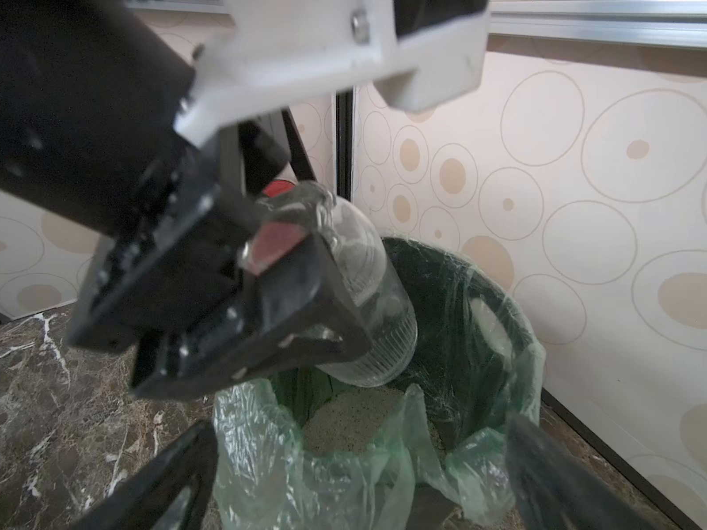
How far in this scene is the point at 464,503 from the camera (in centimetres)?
12.5

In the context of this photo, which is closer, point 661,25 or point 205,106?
point 205,106

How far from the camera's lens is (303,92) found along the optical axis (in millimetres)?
76

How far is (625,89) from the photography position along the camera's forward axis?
296mm

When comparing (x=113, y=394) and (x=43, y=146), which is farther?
(x=113, y=394)

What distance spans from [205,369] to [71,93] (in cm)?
6.7

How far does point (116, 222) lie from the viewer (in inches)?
3.29

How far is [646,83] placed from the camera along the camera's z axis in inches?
11.10

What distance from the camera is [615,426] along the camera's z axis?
398mm

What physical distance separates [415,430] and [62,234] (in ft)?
2.28

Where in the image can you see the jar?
(368,293)

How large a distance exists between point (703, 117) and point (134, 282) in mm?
433

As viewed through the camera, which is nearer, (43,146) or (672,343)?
(43,146)

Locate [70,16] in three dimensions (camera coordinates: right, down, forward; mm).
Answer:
(-58, -48, 62)

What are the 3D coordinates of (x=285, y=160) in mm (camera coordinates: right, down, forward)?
(-24, -34, 104)

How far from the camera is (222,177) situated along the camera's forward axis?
0.06 meters

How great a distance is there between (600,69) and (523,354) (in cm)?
30.9

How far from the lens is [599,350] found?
39.2 centimetres
